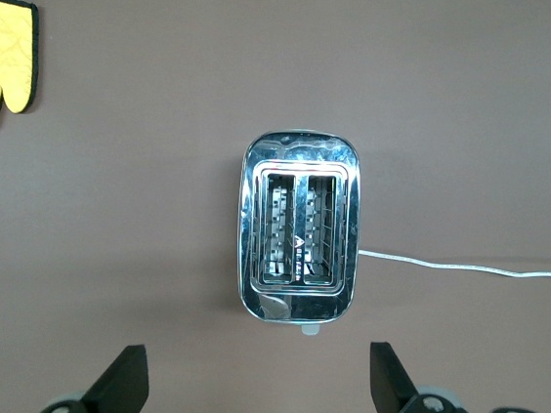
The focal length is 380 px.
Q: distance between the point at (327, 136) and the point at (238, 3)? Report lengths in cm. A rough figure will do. 33 cm.
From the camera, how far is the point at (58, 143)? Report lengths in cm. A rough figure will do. 66 cm.
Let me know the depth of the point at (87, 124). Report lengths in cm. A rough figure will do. 66 cm.
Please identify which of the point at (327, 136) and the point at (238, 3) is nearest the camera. The point at (327, 136).
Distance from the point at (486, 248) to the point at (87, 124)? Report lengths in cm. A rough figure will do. 73 cm.
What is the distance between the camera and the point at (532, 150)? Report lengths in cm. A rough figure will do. 66 cm.
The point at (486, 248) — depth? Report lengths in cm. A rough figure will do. 66 cm.
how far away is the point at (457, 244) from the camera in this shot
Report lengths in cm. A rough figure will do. 66 cm.
